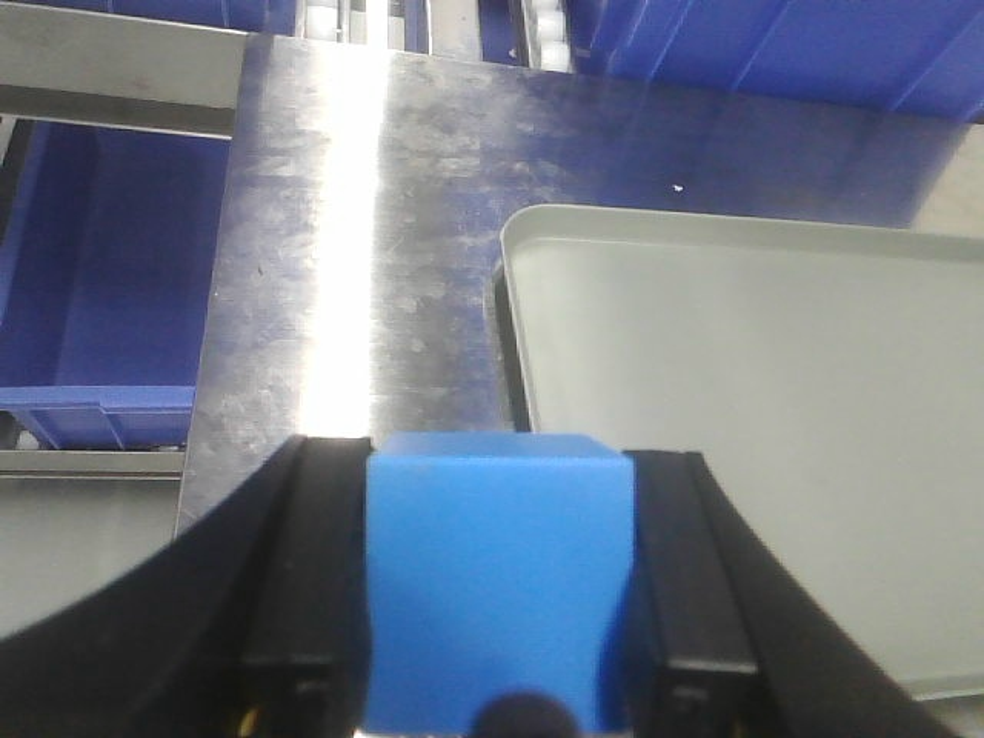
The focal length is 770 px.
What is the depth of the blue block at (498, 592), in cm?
9.3
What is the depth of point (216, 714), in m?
0.072
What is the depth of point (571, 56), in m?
0.558
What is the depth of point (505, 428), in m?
0.327
